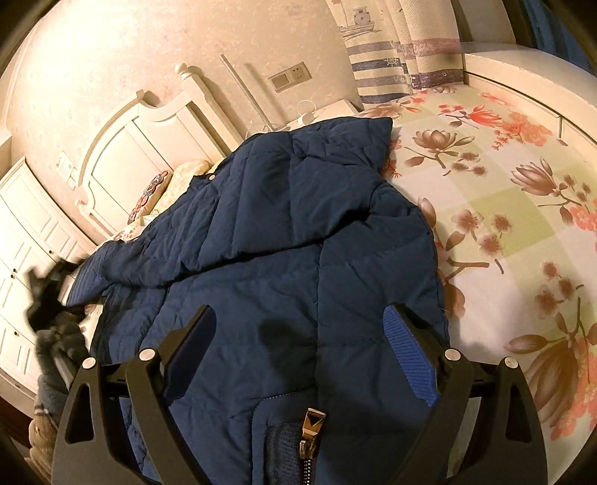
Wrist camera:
camera-to-spot at x=444, y=247 distance: 5.3 inches
the spot at x=370, y=195 distance to camera: 6.0 inches
greater camera distance (the spot at x=214, y=56, the spot at x=465, y=204): the spot at x=214, y=56
